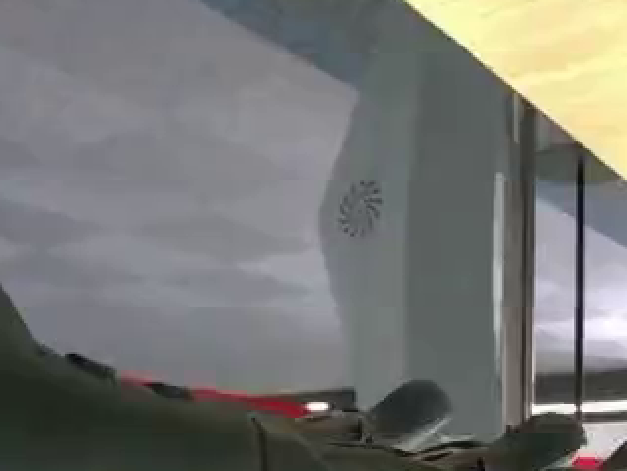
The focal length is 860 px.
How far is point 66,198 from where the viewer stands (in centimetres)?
293.3

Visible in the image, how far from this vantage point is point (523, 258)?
5.103ft

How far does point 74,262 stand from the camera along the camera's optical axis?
3.61 metres

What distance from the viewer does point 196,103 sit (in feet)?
7.17

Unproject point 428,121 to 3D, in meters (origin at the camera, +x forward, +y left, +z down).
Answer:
(1.254, -0.170, -0.167)

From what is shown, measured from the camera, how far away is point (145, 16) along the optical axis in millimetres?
1828

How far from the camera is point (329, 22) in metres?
1.76

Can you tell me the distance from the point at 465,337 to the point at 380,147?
307mm

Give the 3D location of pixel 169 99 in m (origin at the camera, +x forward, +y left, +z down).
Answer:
(2.184, 0.326, -0.323)

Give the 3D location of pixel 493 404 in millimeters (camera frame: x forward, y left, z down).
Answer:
(1192, -255, 241)

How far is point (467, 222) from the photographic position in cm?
125.4

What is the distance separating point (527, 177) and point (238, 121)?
0.90 metres

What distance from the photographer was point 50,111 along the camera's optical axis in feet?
7.60

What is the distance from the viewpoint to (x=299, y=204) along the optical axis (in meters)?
2.82

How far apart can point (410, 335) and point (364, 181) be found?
0.26 meters
